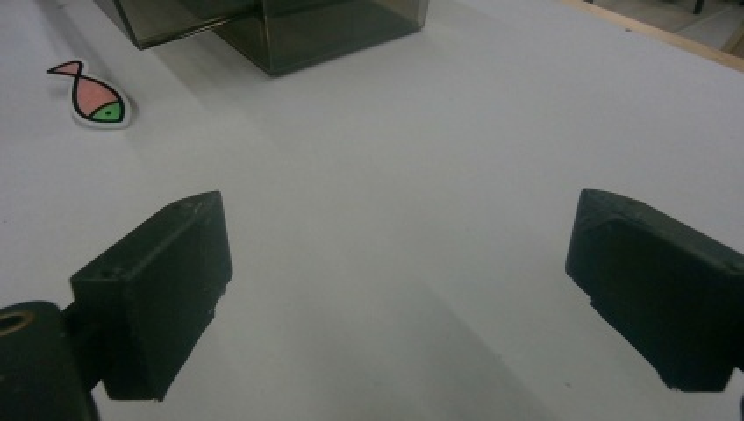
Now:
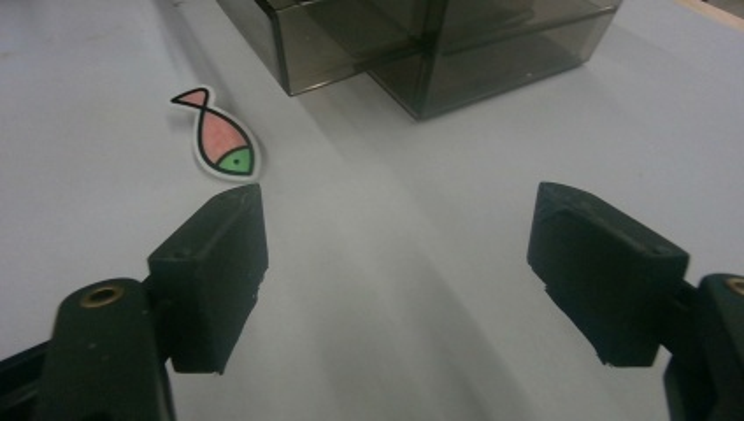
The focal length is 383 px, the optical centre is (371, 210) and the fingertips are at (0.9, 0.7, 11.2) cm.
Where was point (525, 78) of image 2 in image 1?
[367, 40]
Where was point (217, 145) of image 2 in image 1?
[91, 102]
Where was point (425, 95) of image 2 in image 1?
[271, 52]
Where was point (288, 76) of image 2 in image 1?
[131, 26]
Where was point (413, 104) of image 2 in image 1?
[264, 61]
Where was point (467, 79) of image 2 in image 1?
[309, 39]
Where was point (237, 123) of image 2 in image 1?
[109, 85]
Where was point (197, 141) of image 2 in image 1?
[72, 99]
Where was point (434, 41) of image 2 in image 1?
[261, 5]
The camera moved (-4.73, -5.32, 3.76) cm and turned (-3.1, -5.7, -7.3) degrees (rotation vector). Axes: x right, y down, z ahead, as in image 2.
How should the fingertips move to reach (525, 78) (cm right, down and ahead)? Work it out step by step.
Match in image 1: (367, 40)
Lens distortion: small
Without the rotation = (367, 40) rotated by (3.1, 5.7, 7.3) degrees = (429, 17)
Disparity in x = 429 - 525 = -96 px
Pixels from centre = 429 - 371 = 58 px
Depth = (focal length * move right - pixels from centre * move ahead) / disparity = (383 * (-4.73) - 58 * 3.76) / (-96) = (-1811.59 - 218.08) / (-96) = -2029.67 / (-96) = 21.1 cm
Right of the camera = (x - centre x) * depth / focal length = (525 - 371) * 21.1 / 383 = 8.5 cm
Down from the camera = (y - centre y) * depth / focal length = (78 - 210) * 21.1 / 383 = -7.3 cm
Offset = (right, down, depth) - fingertips = (8.5, -7.3, 21.1) - (0.9, 0.7, 11.2) = (7.6, -8.0, 9.9) cm
Would closing now pinch that exact spot? no
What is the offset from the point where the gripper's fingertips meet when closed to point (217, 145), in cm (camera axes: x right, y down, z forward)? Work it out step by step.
Match in image 1: (91, 102)
Lens distortion: small
Without the rotation = (91, 102) rotated by (3.1, 5.7, 7.3) degrees = (157, 56)
Disparity in y = 56 - 145 = -89 px
Pixels from centre = 56 - 210 = -154 px
Depth = (focal length * move down - pixels from centre * move ahead) / disparity = (383 * (-5.32) - (-154) * 3.76) / (-89) = (-2037.56 - (-579.04)) / (-89) = -1458.52 / (-89) = 16.4 cm
Right of the camera = (x - centre x) * depth / focal length = (217 - 371) * 16.4 / 383 = -6.6 cm
Down from the camera = (y - centre y) * depth / focal length = (145 - 210) * 16.4 / 383 = -2.8 cm
Offset = (right, down, depth) - fingertips = (-6.6, -2.8, 16.4) - (0.9, 0.7, 11.2) = (-7.5, -3.5, 5.2) cm
Would closing now pinch that exact spot? no
